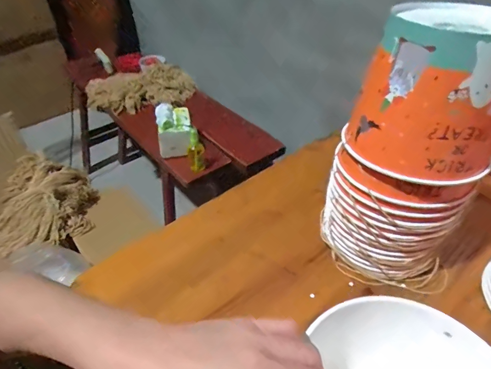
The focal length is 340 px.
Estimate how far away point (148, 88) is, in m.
1.23
